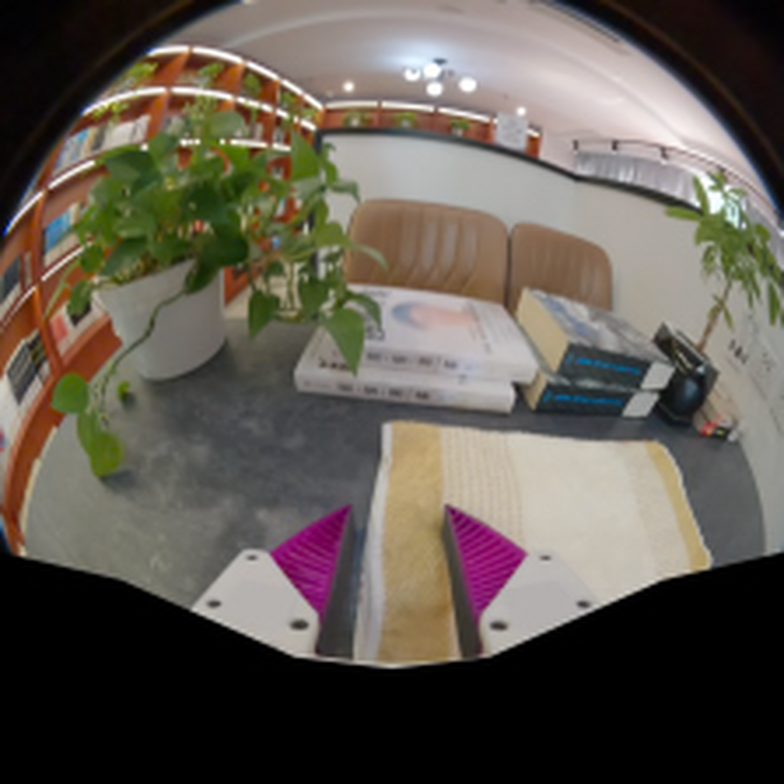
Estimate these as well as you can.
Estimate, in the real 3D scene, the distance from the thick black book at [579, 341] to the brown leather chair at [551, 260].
68.4 cm.

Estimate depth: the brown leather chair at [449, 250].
69.1 cm.

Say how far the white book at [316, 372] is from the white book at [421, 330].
11.1 cm.

